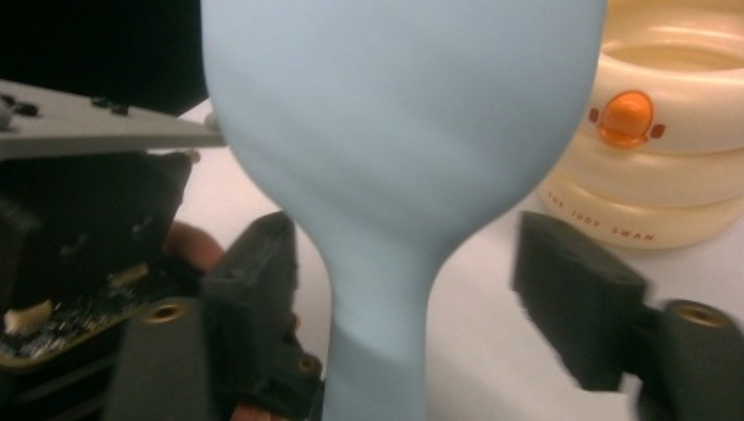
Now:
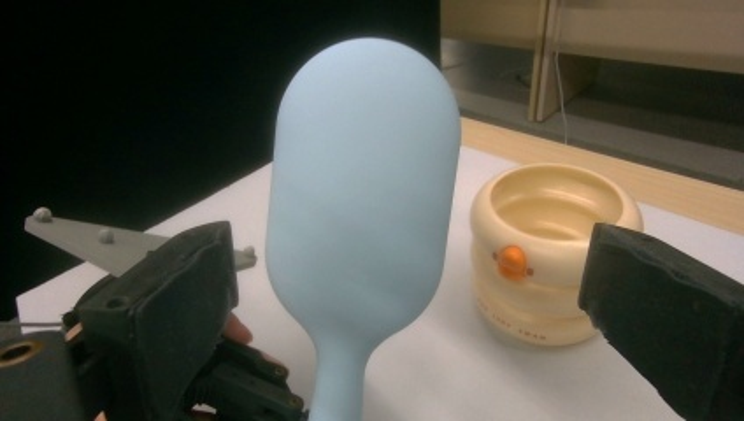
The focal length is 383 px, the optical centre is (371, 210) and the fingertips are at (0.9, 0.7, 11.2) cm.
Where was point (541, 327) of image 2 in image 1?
[650, 222]
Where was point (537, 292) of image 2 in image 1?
[656, 167]
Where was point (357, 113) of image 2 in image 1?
out of view
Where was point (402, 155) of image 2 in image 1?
out of view
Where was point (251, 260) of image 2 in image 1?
[215, 134]
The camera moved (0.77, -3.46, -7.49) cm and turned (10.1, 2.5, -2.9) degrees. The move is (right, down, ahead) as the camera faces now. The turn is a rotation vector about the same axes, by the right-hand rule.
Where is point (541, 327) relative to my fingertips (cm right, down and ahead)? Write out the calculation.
Match in image 1: (650, 222)
Lens distortion: small
Corrected for the turn = (650, 222) rotated by (-10.1, -2.5, 2.9) degrees = (629, 303)
Shift in x = 629 − 541 = 88 px
Pixels from centre = 629 − 371 = 258 px
Depth = (focal length × move right − pixels from centre × move ahead) ÷ shift = (383 × 0.77 − 258 × (-7.49)) ÷ 88 = (294.91 − (-1932.42)) ÷ 88 = 2227.33 ÷ 88 = 25.3 cm
Right of the camera ≈ 11.3 cm
Down from the camera ≈ 7.8 cm
From the fingertips = (right, down, depth) − fingertips = (11.3, 7.8, 25.3) − (0.9, 0.7, 11.2) = (10.4, 7.1, 14.1) cm
Is that point where the fingertips would close? no
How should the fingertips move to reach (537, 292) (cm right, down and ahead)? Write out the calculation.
Match in image 1: (656, 167)
Lens distortion: small
Corrected for the turn = (656, 167) rotated by (-10.1, -2.5, 2.9) degrees = (631, 249)
Shift in x = 631 − 537 = 94 px
Pixels from centre = 631 − 371 = 260 px
Depth = (focal length × move right − pixels from centre × move ahead) ÷ shift = (383 × 0.77 − 260 × (-7.49)) ÷ 94 = (294.91 − (-1947.4)) ÷ 94 = 2242.31 ÷ 94 = 23.9 cm
Right of the camera = (x − centre x) × depth ÷ focal length = (537 − 371) × 23.9 ÷ 383 = 10.4 cm
Down from the camera = (y − centre y) × depth ÷ focal length = (292 − 210) × 23.9 ÷ 383 = 5.1 cm
From the fingertips = (right, down, depth) − fingertips = (10.4, 5.1, 23.9) − (0.9, 0.7, 11.2) = (9.5, 4.4, 12.7) cm
Is that point where the fingertips would close? no
